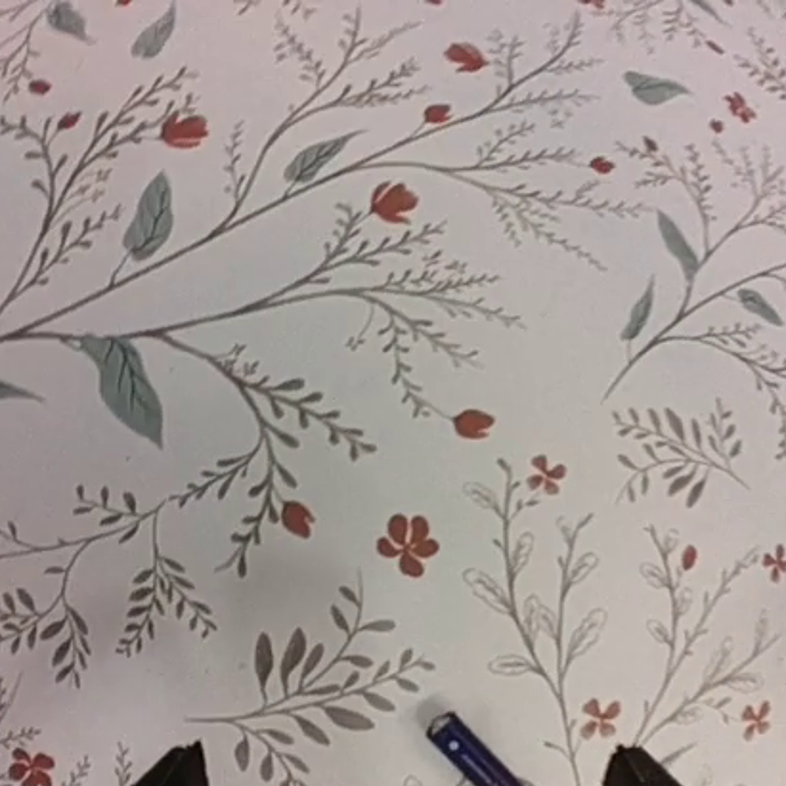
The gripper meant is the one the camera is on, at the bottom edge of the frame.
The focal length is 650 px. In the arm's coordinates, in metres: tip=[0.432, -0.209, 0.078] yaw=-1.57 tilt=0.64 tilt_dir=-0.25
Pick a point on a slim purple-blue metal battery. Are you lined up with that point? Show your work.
Slim purple-blue metal battery: pixel (450, 735)
Spot straight below the gripper: (355, 688)
Gap right in the image ≈ 0.025 m
Gap up in the image ≈ -0.012 m
Image right, in the arm's axes = (cos(yaw), sin(yaw)) = (cos(-1.57), sin(-1.57)) = (0.001, -1.000)
Image up, in the arm's axes = (-sin(yaw), cos(yaw)) = (1.000, 0.001)
Move = gap right · image right + gap up · image up = 0.025 · (0.001, -1.000) + (-0.012) · (1.000, 0.001) = (-0.012, -0.025) m
Goal = tip + move = (0.432, -0.209) + (-0.012, -0.025) = (0.420, -0.234) m
Length of the move = √((-0.012)² + (-0.025)²) = 0.028 m
Lined up (within 0.02 m)? 0.028 ≥ 0.02, so no
